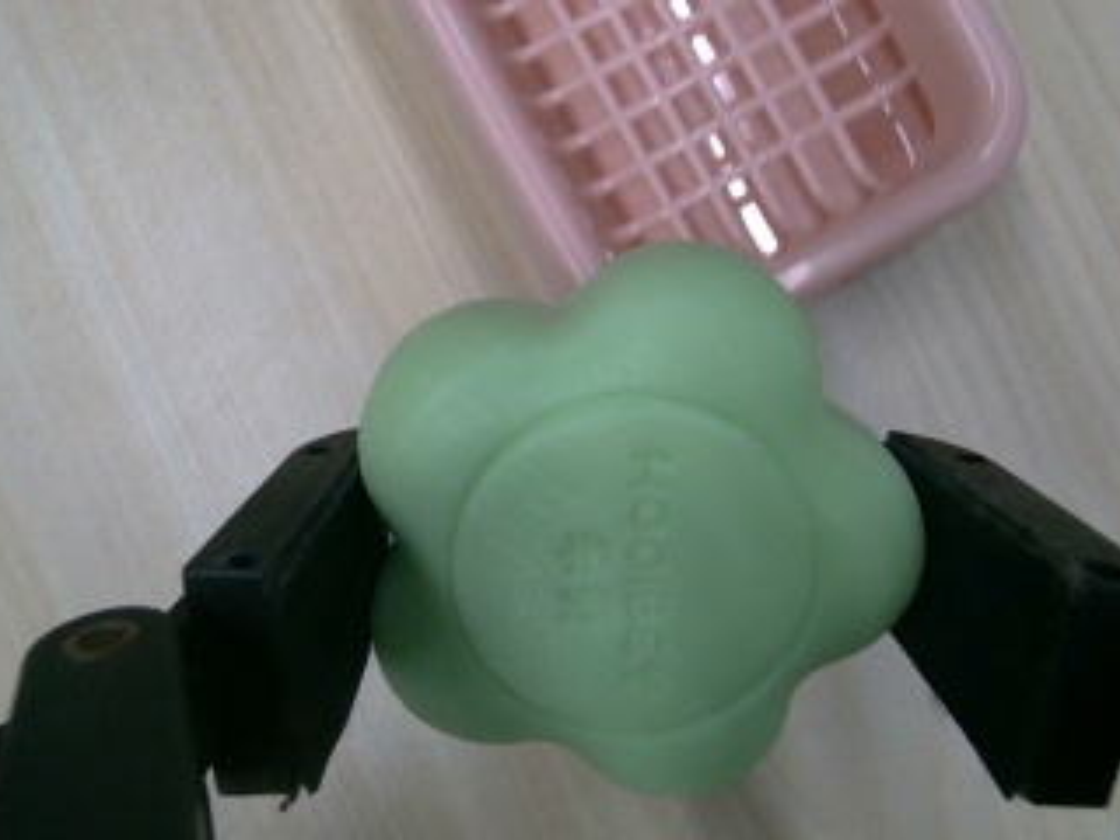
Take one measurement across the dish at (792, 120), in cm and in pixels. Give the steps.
Physical size ≈ 8.6 cm
Edge pixels: (498, 147), (1016, 147)
Size in pixels = 1016 - 498 = 518 px
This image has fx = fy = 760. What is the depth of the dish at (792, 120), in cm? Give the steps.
Distance from the camera = focal length · physical size / size in pixels = 760 · 8.6 / 518 = 12.6 cm
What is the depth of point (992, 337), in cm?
15.7
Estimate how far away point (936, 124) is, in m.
0.130
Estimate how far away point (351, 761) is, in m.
0.159
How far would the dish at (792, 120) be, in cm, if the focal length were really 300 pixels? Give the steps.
Distance from the camera = focal length · physical size / size in pixels = 300 · 8.6 / 518 = 5.0 cm
